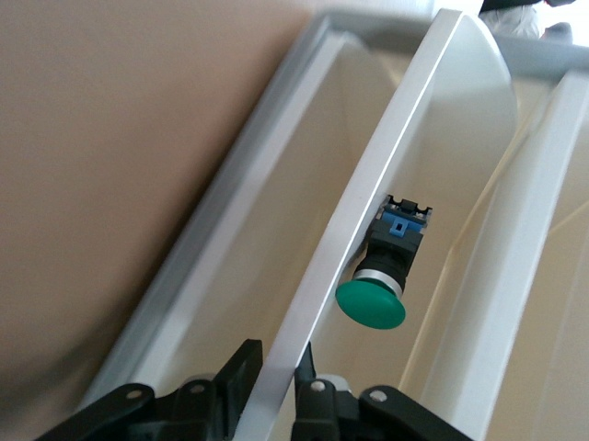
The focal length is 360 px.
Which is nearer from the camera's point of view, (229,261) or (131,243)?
(131,243)

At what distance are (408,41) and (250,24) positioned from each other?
0.314 feet

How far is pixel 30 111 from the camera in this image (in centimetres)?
10.1

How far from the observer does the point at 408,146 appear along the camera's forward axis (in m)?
0.210

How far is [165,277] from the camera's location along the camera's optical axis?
0.567 ft

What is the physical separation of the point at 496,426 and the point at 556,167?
0.611 ft

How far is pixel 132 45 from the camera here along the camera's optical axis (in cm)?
12.1

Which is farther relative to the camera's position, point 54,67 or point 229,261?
point 229,261

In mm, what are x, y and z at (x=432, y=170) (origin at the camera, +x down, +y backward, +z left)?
(-41, -273, -103)

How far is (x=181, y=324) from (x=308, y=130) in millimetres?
130

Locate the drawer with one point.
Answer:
[368, 220]

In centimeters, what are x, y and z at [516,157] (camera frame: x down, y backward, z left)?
(-3.7, -19.3, -12.0)

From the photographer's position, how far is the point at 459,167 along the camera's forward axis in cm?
26.3

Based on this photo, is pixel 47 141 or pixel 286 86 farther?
pixel 286 86

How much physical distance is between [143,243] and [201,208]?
34 millimetres

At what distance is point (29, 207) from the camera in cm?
11.1

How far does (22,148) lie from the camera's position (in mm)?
103

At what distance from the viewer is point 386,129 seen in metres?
0.159
